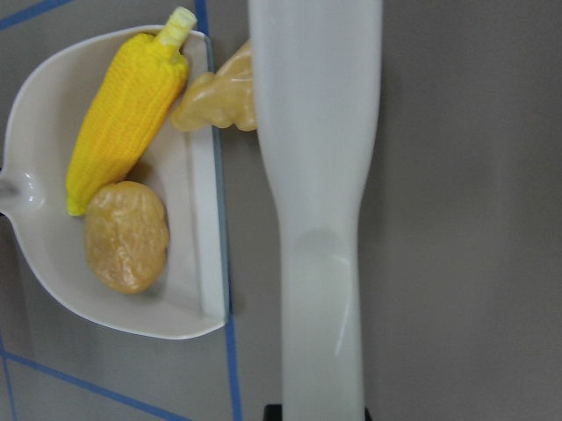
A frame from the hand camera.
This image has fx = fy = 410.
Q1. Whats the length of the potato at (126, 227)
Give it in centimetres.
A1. 9.2 cm

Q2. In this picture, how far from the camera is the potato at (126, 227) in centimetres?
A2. 31.5 cm

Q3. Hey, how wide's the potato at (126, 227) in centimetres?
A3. 6.5 cm

